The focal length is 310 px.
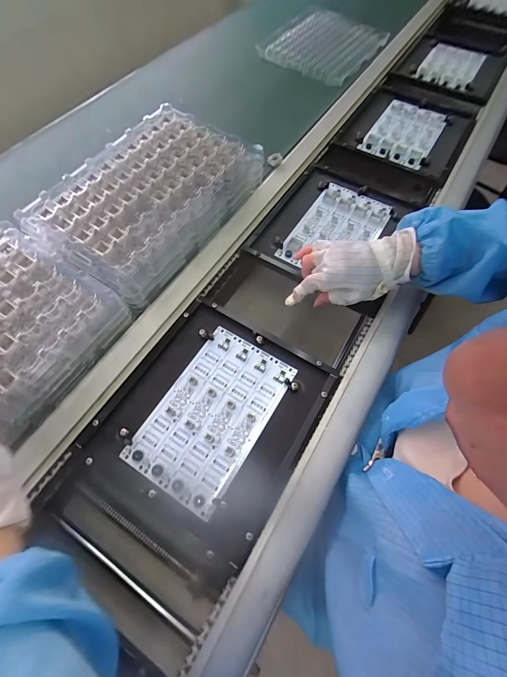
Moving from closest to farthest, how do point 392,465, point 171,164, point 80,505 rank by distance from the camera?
1. point 392,465
2. point 80,505
3. point 171,164

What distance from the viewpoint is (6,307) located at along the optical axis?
0.39 metres

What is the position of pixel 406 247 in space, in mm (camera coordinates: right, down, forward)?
(194, -115, 399)

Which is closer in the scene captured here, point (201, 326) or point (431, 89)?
point (201, 326)

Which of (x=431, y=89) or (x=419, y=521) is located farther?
(x=431, y=89)

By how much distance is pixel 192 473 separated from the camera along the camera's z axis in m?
0.37

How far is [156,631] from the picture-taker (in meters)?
0.39

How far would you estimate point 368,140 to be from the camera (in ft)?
2.16

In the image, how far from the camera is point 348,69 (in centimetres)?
80.0

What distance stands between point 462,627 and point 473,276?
13.71 inches

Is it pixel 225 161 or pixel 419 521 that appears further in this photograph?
pixel 225 161

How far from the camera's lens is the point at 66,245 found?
0.43 m

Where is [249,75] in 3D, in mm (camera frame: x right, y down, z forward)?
(-11, -731, 876)

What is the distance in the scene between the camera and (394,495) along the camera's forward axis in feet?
0.88

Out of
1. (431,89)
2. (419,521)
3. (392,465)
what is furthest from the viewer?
(431,89)

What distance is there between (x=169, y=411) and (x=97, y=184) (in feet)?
1.20

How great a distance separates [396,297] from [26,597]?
491 mm

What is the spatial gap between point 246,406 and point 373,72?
925 millimetres

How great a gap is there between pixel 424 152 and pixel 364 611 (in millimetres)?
762

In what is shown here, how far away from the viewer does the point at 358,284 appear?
40.6cm

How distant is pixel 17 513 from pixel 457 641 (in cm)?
29.9

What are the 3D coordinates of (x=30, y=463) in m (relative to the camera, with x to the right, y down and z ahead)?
(-0.260, 0.146, 0.367)

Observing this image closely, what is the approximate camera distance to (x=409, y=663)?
0.18 m
